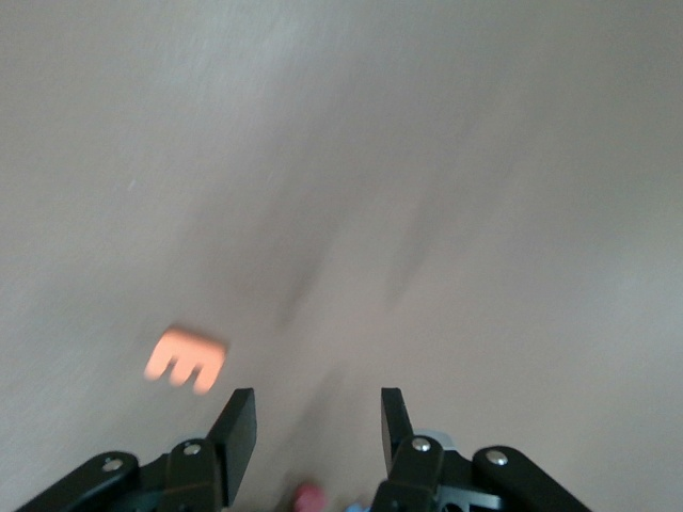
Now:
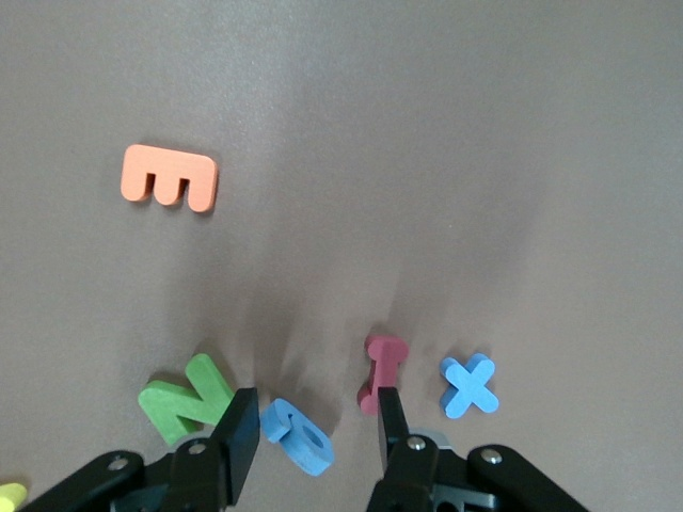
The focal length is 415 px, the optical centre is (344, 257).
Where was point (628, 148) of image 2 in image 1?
[510, 382]
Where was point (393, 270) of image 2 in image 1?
[330, 442]
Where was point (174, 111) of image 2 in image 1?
[201, 310]
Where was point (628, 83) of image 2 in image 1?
[521, 341]
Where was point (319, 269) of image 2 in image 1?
[277, 435]
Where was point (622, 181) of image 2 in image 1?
[501, 403]
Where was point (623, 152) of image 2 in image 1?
[507, 384]
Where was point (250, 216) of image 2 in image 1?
hidden
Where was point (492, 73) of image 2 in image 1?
[435, 320]
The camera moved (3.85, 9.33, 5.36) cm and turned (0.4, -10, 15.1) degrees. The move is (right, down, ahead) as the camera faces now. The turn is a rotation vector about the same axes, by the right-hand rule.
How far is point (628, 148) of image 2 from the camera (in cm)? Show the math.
Match in image 1: (510, 382)
Lens distortion: small
Without the rotation = (510, 382) rotated by (-0.4, 10, -15.1) degrees = (632, 335)
Disparity in y = 335 - 148 = 187 px
Pixels from centre = 335 - 257 = 78 px
Depth = (focal length * move down - pixels from centre * move ahead) / disparity = (415 * 9.33 - 78 * 5.36) / 187 = (3871.95 - 418.08) / 187 = 3453.87 / 187 = 18.5 cm
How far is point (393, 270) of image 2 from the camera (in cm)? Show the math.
Match in image 1: (330, 442)
Lens distortion: small
Without the rotation = (330, 442) rotated by (-0.4, 10, -15.1) degrees = (453, 437)
Disparity in y = 437 - 270 = 167 px
Pixels from centre = 437 - 257 = 180 px
Depth = (focal length * move down - pixels from centre * move ahead) / disparity = (415 * 9.33 - 180 * 5.36) / 167 = (3871.95 - 964.8) / 167 = 2907.15 / 167 = 17.4 cm
